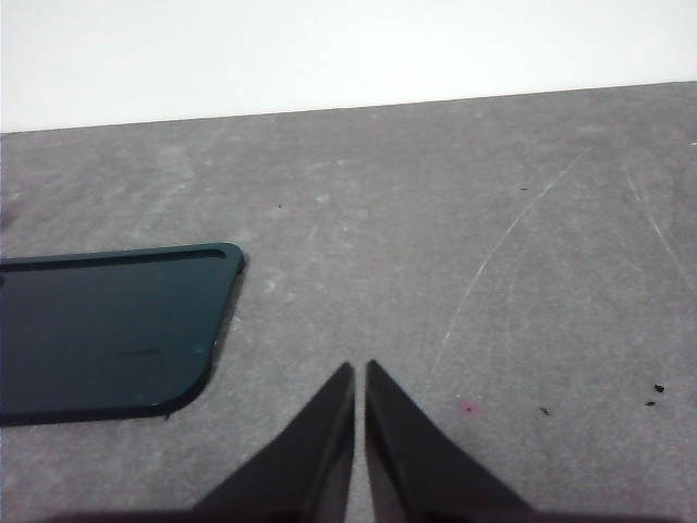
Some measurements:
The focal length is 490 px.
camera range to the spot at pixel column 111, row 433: 255 mm
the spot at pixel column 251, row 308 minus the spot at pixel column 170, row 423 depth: 73 mm
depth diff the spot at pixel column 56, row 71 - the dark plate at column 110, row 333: 338 mm
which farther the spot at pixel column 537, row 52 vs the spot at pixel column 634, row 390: the spot at pixel column 537, row 52
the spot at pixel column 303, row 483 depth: 72 mm
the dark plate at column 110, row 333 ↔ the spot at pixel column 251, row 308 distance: 89 mm
